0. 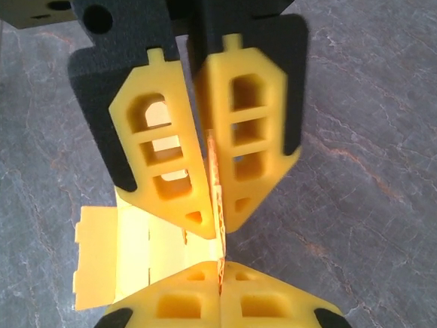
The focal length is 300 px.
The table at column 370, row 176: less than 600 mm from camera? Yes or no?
yes
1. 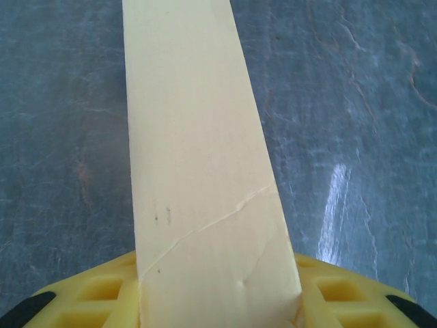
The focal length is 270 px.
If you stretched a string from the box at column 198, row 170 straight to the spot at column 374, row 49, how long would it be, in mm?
309
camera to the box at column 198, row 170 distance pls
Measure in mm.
76
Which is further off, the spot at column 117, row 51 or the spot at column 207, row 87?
spot at column 117, row 51
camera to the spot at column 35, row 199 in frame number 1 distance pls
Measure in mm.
223
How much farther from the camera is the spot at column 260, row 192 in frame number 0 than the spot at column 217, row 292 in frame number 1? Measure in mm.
32
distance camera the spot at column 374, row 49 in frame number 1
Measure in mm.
292
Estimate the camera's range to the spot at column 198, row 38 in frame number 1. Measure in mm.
94
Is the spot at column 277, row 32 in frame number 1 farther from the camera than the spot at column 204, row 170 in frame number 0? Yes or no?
yes
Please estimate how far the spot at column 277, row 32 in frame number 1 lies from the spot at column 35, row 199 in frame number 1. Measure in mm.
287
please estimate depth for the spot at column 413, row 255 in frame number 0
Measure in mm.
276
